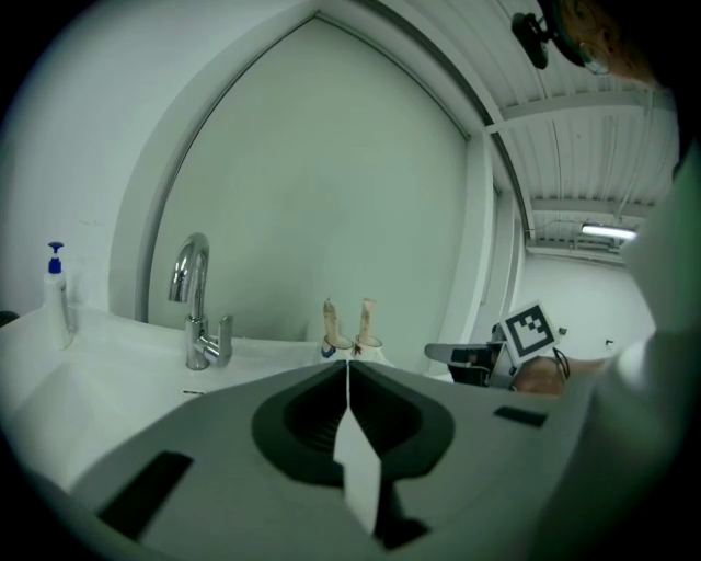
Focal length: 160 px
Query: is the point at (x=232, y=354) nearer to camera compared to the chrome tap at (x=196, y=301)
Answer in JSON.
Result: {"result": false}
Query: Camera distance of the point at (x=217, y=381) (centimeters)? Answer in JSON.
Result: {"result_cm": 23.9}
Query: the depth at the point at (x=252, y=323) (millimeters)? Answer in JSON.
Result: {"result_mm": 467}
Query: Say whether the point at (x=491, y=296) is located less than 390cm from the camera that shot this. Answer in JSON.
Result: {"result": true}
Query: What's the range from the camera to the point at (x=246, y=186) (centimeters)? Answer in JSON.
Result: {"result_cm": 40.5}
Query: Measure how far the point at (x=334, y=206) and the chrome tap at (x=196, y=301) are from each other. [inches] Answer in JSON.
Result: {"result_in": 19.6}
